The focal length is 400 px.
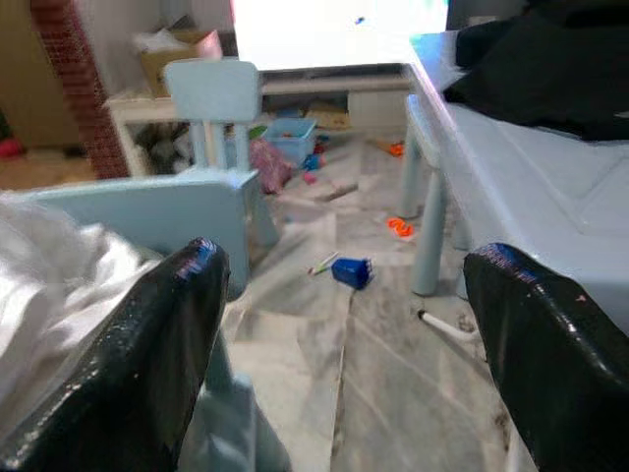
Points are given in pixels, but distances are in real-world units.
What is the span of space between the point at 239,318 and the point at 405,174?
800mm

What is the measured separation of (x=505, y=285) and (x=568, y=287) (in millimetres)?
12

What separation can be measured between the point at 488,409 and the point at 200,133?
1.22m

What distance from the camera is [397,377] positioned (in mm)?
1009

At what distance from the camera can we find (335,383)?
1001mm

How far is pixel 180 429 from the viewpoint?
2.84 inches

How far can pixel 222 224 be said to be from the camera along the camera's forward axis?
516 millimetres

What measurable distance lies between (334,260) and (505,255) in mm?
1322

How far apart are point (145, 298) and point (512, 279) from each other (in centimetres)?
7.0

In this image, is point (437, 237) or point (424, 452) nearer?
point (424, 452)

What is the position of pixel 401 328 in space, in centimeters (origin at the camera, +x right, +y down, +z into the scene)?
(24.7, 27.3, 113.6)

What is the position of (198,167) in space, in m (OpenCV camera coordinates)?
(-0.430, -0.242, 1.455)

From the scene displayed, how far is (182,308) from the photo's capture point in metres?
0.07

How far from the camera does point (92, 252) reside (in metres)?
0.40

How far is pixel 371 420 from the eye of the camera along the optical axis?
36.29 inches

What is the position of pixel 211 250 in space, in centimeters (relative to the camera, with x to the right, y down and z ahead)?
(-2.4, 0.4, 9.3)

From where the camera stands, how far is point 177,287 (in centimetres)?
7.3

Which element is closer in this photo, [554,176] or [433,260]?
[554,176]

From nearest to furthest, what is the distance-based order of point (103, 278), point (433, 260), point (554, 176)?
point (554, 176), point (103, 278), point (433, 260)

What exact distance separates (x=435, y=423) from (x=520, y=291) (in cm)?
96.0

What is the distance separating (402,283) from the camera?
128.8cm

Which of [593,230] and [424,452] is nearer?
[593,230]

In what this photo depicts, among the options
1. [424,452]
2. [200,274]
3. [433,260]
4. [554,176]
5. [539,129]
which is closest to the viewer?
[200,274]
